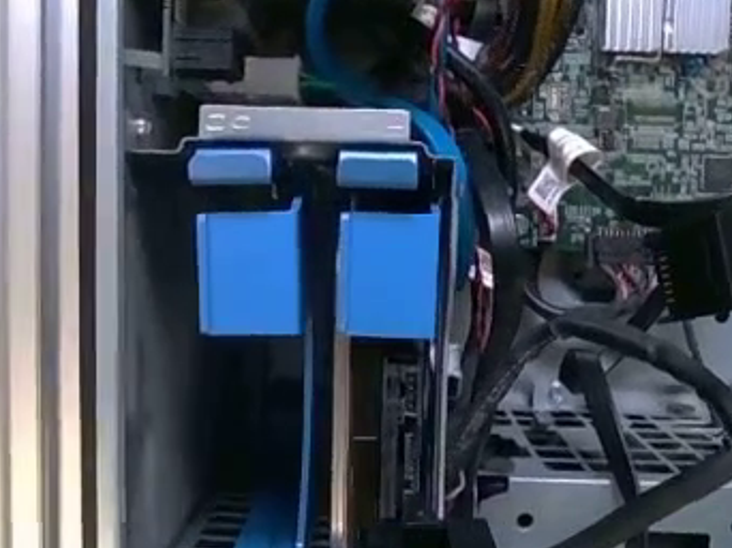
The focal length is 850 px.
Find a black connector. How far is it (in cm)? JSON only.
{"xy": [707, 270], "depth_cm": 11.9}
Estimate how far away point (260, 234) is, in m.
0.177
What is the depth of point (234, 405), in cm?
30.4
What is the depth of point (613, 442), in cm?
23.6
